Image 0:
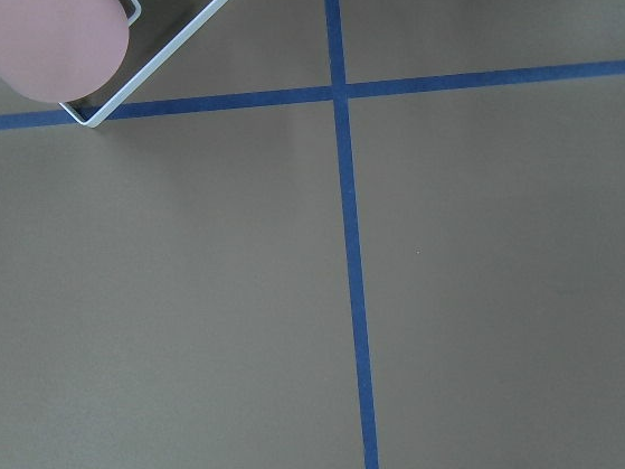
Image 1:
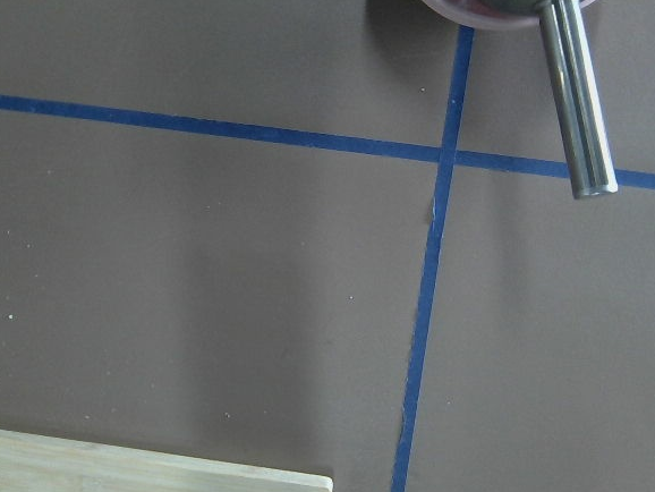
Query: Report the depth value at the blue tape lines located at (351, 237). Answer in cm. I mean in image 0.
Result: 36.5 cm
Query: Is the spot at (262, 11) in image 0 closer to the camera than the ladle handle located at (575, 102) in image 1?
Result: nope
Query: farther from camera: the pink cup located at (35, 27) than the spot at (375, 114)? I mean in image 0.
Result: nope
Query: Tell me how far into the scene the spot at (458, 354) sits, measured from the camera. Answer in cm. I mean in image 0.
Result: 37.0 cm
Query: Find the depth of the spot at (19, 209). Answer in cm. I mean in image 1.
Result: 37.9 cm
